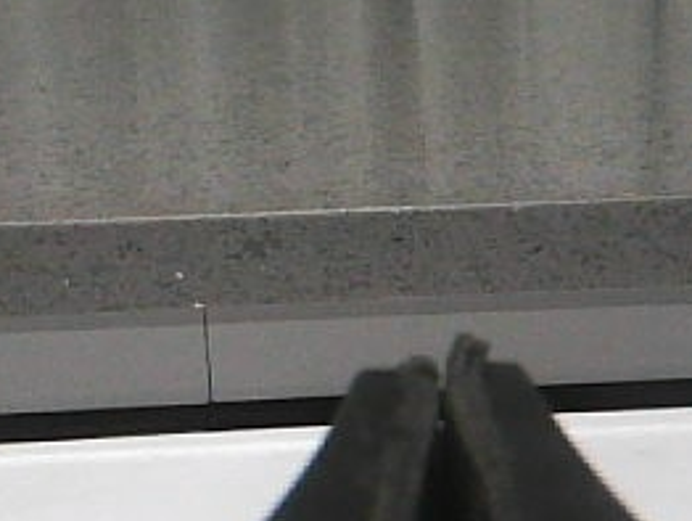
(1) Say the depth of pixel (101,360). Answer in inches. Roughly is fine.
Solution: About 22 in.
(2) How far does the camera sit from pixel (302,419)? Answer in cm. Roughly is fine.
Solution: Around 56 cm.
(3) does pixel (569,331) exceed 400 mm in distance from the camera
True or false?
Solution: True.
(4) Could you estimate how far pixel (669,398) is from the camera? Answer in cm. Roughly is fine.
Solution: The camera is 56 cm from pixel (669,398).
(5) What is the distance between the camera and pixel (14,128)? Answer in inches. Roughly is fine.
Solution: 25 in, roughly.
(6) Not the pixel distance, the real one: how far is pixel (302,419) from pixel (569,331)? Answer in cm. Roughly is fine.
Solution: Just about 12 cm.
